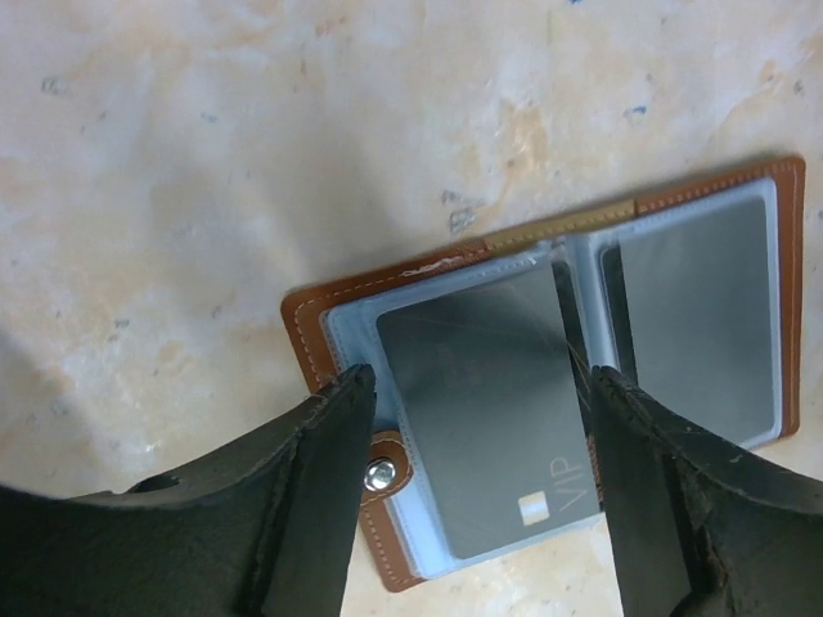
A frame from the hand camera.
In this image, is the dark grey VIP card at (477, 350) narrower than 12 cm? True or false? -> True
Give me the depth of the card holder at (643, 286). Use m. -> Looks like 0.168 m.
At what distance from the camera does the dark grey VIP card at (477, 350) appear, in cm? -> Around 16.1 cm.
